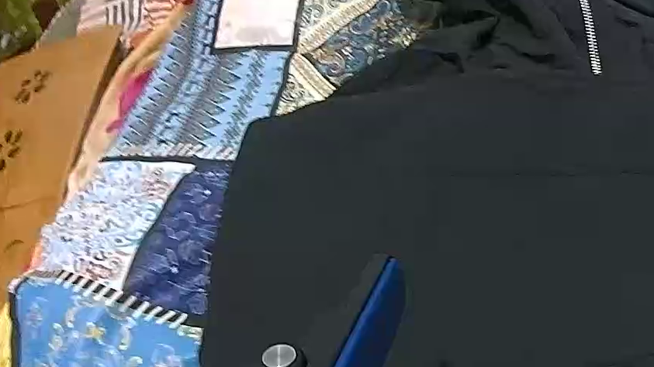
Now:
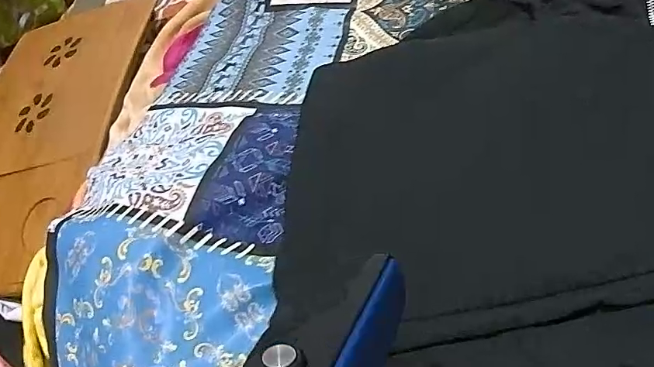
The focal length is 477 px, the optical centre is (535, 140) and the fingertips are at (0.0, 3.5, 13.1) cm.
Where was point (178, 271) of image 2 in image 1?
[119, 338]
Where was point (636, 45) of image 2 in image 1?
[571, 97]
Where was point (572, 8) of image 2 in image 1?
[500, 60]
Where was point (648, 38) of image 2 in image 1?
[585, 89]
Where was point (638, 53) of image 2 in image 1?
[576, 104]
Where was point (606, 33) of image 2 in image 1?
[537, 86]
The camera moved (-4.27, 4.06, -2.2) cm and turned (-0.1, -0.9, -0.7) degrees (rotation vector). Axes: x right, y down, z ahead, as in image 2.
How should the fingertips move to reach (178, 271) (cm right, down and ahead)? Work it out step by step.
Match in image 1: (119, 338)
Lens distortion: too large to triangulate
Depth by eye ~ 21.1 cm
Right of the camera ~ -20.7 cm
Down from the camera ~ 7.6 cm
Offset = (right, down, depth) - fingertips = (-20.7, 7.6, 21.1) - (0.0, 3.5, 13.1) = (-20.7, 4.1, 8.0) cm
Between the fingers? no
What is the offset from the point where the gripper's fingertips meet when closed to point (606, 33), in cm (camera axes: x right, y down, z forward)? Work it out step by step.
Match in image 1: (537, 86)
Lens distortion: small
Without the rotation = (537, 86) rotated by (0.1, 0.9, 0.7) degrees = (545, 85)
Disparity in x = 545 - 606 = -61 px
Pixels from centre = 545 - 535 = 10 px
Depth = (focal length * move right - pixels from centre * move ahead) / disparity = (477 * (-4.27) - 10 * (-2.2)) / (-61) = (-2036.79 - (-22)) / (-61) = -2014.79 / (-61) = 33.0 cm
Right of the camera ~ 5.0 cm
Down from the camera ~ -7.6 cm
Offset = (right, down, depth) - fingertips = (5.0, -7.6, 33.0) - (0.0, 3.5, 13.1) = (5.0, -11.1, 19.9) cm
Between the fingers? no
